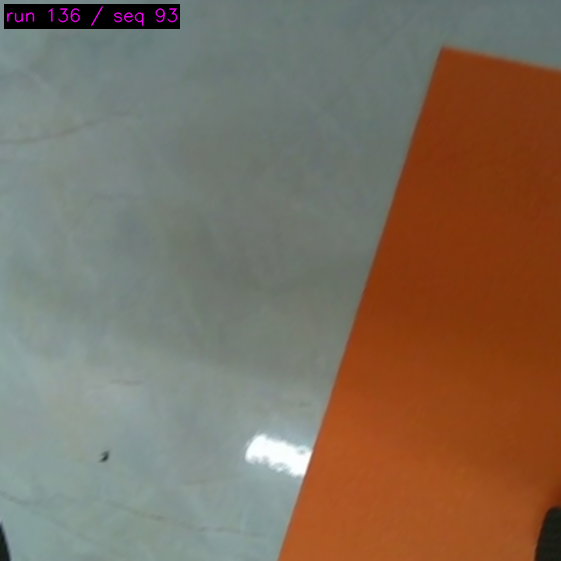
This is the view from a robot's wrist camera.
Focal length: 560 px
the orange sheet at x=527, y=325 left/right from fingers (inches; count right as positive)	1.6
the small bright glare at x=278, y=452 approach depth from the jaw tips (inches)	1.0
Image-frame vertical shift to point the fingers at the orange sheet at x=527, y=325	up
